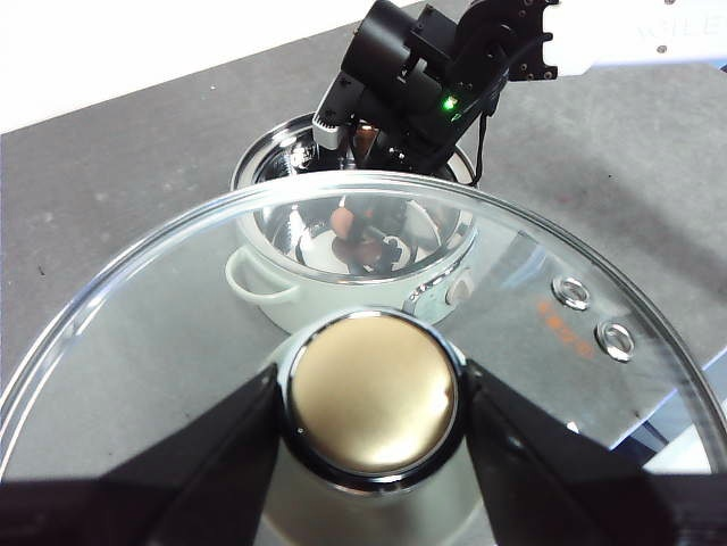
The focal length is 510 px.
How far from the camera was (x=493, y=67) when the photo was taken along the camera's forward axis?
0.344 metres

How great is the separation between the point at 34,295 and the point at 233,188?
0.263 metres

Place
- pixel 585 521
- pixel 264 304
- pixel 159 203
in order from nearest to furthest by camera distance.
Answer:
pixel 585 521 < pixel 264 304 < pixel 159 203

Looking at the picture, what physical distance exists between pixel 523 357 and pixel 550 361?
2.5 centimetres

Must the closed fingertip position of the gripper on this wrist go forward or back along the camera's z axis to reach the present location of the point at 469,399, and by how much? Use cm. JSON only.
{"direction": "back", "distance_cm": 1.7}

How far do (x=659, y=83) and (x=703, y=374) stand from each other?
0.821 meters

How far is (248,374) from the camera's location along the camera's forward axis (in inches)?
19.38

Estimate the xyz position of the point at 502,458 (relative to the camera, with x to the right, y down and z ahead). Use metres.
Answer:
(0.025, 0.035, 0.097)

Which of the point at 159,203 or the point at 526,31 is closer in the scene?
the point at 526,31

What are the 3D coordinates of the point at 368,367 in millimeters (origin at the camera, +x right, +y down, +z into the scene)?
(-1, 21, 114)

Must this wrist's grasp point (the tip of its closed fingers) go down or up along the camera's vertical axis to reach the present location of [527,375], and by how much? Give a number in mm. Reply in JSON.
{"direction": "down", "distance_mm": 69}

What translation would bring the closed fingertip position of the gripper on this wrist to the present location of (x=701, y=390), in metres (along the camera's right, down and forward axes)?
(0.106, 0.011, 0.034)

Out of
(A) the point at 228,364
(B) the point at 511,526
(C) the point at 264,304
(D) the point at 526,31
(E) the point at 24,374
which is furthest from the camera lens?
(A) the point at 228,364

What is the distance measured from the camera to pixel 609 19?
30.9 centimetres

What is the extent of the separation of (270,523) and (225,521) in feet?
0.122

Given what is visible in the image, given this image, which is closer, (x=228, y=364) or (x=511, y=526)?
(x=511, y=526)

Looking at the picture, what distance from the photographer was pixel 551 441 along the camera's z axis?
0.291ft

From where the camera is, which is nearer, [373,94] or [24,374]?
[24,374]

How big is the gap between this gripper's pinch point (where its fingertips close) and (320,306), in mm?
214

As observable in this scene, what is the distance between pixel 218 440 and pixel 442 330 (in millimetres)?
373

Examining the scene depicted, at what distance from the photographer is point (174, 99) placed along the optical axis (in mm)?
774

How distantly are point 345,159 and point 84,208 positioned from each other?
0.381 meters

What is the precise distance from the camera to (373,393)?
11.0 cm

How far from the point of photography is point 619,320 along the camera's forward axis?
0.199m

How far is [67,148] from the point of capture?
701mm

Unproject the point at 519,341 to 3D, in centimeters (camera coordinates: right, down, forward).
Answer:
(14.4, 6.6, 50.2)

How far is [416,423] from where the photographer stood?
0.107 metres
